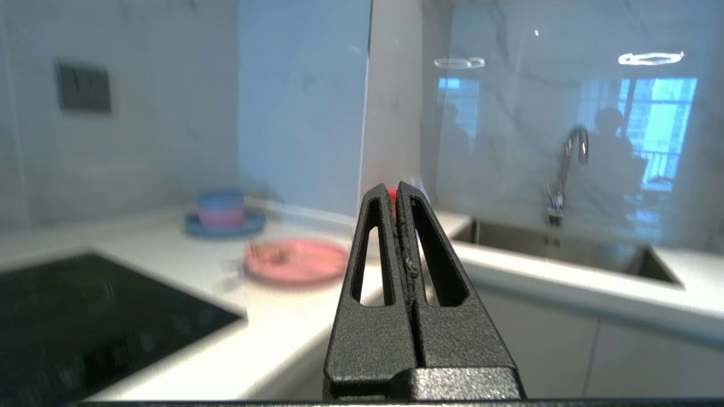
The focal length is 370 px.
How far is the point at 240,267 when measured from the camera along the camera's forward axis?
692 millimetres

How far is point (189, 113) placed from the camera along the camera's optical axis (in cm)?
91.4

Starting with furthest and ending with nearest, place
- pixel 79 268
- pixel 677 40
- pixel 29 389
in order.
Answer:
pixel 677 40 > pixel 79 268 > pixel 29 389

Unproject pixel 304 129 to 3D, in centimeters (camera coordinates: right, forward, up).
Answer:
(-14.5, 96.6, 21.1)

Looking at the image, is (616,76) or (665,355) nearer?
(665,355)

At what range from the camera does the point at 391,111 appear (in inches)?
38.99

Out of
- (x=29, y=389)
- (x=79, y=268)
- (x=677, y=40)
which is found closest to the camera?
(x=29, y=389)

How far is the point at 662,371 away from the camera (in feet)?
2.267

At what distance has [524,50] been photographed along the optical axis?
4.040 feet

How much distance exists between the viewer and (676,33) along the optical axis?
3.354ft

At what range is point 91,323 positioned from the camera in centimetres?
46.2

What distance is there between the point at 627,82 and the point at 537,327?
2.740ft

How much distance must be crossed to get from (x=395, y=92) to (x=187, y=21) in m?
0.538

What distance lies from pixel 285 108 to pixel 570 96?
0.916 metres

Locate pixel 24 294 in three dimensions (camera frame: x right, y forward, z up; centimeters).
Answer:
(-47.4, 51.5, -12.0)

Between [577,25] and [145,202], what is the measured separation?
1.351 meters

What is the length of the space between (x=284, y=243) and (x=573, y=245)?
2.870 ft

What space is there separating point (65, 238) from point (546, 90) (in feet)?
4.531

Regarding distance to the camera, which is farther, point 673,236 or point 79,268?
point 673,236

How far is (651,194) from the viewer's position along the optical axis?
1107 mm

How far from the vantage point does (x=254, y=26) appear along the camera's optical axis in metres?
0.976

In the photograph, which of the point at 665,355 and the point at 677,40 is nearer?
the point at 665,355

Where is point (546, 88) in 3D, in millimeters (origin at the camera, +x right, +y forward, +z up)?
(626, 1215, 405)
